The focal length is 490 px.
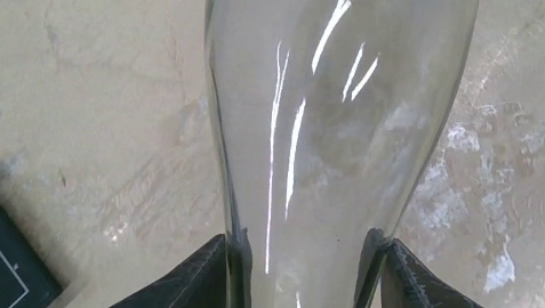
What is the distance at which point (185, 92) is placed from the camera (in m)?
0.34

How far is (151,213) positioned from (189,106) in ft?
0.25

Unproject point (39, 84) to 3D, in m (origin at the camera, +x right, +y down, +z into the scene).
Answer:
(-0.164, -0.049, 0.372)

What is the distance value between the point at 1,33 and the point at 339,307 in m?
0.36

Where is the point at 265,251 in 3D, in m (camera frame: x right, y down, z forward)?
(-0.001, 0.024, 0.123)

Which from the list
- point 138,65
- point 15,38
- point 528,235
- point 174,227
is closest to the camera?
point 528,235

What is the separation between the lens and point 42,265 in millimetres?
335

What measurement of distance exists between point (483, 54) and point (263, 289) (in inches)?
9.43

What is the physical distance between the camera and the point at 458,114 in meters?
0.29

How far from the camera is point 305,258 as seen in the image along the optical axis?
0.12 m

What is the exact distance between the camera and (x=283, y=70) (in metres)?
0.14

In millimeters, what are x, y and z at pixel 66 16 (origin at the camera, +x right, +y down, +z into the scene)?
(-146, -99, 375)

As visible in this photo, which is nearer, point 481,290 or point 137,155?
point 481,290

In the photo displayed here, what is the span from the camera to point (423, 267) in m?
0.11

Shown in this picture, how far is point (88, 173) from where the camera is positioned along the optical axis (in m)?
0.35

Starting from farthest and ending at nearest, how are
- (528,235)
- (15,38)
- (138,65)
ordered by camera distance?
(15,38)
(138,65)
(528,235)

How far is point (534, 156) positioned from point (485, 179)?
0.106 feet

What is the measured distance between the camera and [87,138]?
35.6 centimetres

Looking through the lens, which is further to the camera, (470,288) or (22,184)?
(22,184)

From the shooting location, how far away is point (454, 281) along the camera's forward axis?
280 mm

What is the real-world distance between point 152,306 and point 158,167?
0.25 m

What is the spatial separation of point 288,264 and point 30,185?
0.30 metres

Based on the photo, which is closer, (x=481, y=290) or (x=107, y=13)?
(x=481, y=290)
